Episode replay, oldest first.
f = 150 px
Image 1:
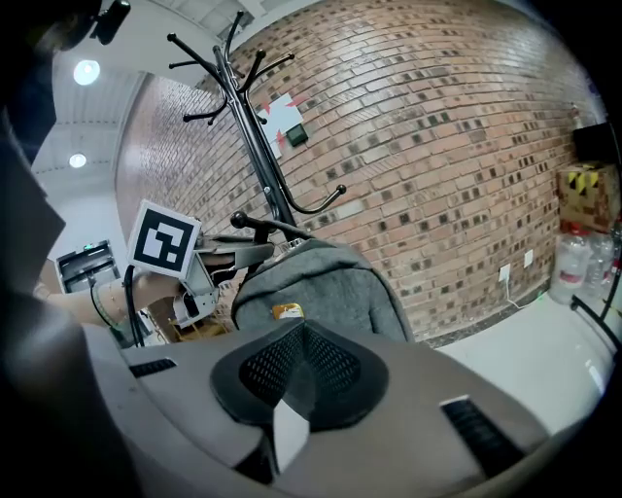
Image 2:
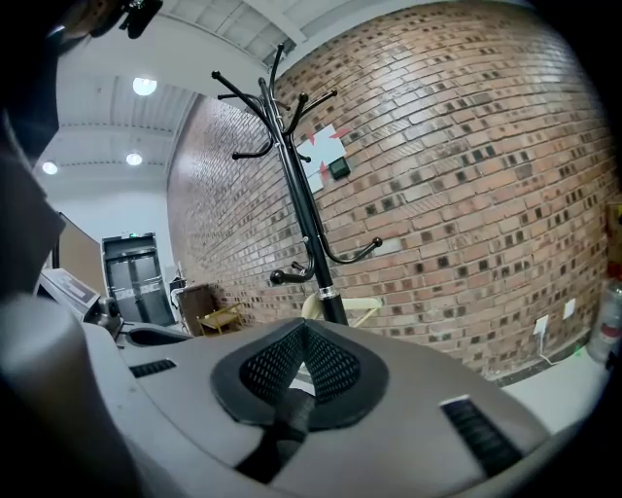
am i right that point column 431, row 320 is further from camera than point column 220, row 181 No
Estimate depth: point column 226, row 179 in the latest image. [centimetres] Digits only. 125.9
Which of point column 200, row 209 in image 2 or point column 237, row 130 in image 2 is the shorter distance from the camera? point column 237, row 130 in image 2
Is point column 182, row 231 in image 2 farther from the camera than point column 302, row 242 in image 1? Yes
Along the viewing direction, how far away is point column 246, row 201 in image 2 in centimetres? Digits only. 111.4
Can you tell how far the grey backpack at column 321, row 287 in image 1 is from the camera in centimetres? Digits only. 17.0
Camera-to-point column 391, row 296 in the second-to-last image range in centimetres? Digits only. 16.8
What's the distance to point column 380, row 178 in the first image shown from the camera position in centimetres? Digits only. 56.9
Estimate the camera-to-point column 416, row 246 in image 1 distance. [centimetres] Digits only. 59.8
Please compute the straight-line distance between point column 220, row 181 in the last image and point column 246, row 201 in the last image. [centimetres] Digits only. 59.8
